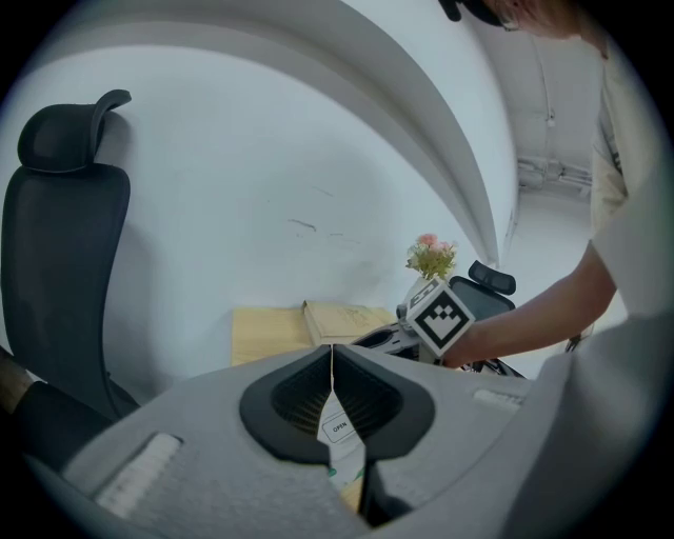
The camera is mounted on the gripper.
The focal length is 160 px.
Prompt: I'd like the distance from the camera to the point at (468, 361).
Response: 180 millimetres

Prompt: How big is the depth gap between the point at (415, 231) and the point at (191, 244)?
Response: 359 millimetres

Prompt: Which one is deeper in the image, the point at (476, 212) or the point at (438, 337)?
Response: the point at (476, 212)

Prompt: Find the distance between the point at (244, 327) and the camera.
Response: 326 millimetres

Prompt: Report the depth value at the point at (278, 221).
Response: 366 millimetres

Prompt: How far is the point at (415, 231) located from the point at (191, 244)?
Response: 768 millimetres

